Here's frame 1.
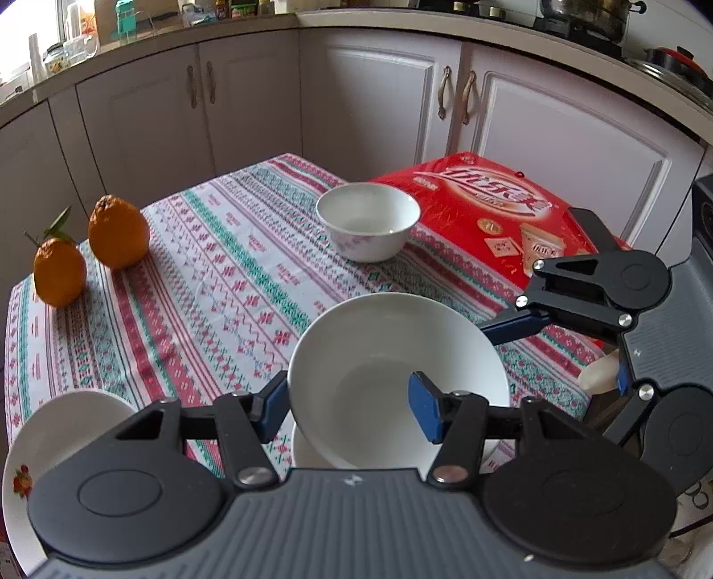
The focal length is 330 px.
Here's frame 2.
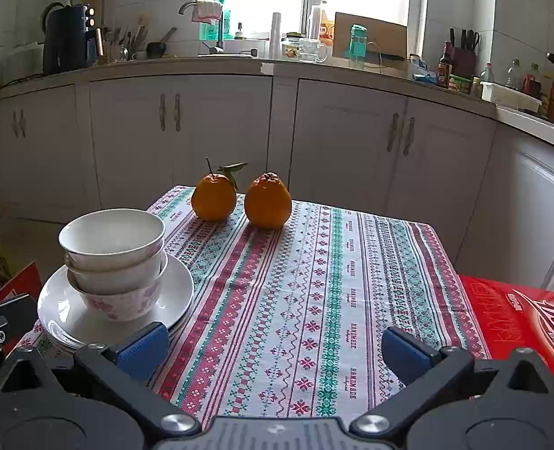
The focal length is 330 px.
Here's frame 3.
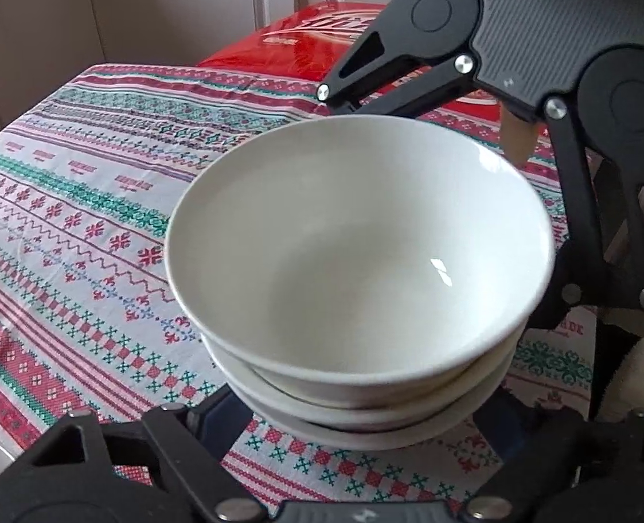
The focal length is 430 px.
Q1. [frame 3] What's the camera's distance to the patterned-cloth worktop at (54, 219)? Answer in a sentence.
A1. Relative to the camera, the patterned-cloth worktop at (54, 219) sits at a depth of 270 mm.

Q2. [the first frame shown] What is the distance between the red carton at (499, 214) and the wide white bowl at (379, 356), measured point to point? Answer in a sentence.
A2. Taking depth into account, the red carton at (499, 214) and the wide white bowl at (379, 356) are 394 mm apart.

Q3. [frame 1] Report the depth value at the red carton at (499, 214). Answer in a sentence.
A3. The z-distance from the camera to the red carton at (499, 214) is 475 mm.

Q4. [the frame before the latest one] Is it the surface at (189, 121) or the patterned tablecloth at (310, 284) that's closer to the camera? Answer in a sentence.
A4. Of the surface at (189, 121) and the patterned tablecloth at (310, 284), the camera is closer to the patterned tablecloth at (310, 284).

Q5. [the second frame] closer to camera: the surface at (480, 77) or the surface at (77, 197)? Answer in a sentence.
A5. Looking at the surface at (480, 77) and the surface at (77, 197), what sits nearer the lens is the surface at (480, 77).

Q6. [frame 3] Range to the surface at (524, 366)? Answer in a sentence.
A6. Judging by eye, the surface at (524, 366) is 181 mm from the camera.

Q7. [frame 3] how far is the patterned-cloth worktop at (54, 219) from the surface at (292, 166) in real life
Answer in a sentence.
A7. Between the surface at (292, 166) and the patterned-cloth worktop at (54, 219), the distance is 219 mm.

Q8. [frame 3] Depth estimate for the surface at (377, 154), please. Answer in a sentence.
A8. The scene depth at the surface at (377, 154) is 157 mm.

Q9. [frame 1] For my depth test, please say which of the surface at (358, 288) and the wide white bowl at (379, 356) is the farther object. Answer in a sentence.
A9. Comparing how far the surface at (358, 288) and the wide white bowl at (379, 356) are from the camera, the farther is the surface at (358, 288).

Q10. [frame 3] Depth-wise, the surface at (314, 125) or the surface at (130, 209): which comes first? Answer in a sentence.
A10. Of the surface at (314, 125) and the surface at (130, 209), the one in front from the camera's view is the surface at (314, 125).

